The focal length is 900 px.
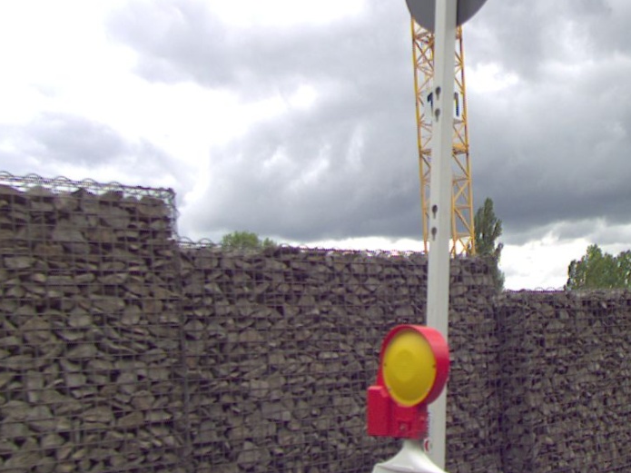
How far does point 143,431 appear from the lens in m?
3.39

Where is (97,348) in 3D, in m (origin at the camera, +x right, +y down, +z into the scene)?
(-0.78, 0.39, 3.33)

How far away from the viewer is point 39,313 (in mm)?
3237

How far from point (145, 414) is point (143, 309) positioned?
0.38m

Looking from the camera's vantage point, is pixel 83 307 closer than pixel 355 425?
Yes

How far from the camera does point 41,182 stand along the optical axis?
348 cm

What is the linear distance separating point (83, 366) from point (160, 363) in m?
0.28

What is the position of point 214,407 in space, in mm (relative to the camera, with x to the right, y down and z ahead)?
(-416, 686, 3766)

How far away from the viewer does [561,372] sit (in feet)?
15.7

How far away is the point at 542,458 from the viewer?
458 centimetres

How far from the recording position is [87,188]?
3.43m

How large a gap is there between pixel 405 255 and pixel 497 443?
115 cm

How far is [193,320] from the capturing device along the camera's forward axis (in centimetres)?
379

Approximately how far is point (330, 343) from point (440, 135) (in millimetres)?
1212

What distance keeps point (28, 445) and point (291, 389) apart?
49.3 inches

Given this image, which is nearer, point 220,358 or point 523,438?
point 220,358

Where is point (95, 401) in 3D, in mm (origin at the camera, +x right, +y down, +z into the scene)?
(-789, 579, 3313)

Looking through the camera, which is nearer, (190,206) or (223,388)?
(190,206)

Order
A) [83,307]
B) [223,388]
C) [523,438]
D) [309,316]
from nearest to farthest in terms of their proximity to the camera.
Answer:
[83,307], [223,388], [309,316], [523,438]

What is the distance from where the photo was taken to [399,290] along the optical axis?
4461 mm

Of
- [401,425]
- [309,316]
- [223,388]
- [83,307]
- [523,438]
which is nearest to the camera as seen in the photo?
[83,307]

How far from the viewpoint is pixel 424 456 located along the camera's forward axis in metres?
4.41

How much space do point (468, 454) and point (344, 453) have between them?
850 millimetres
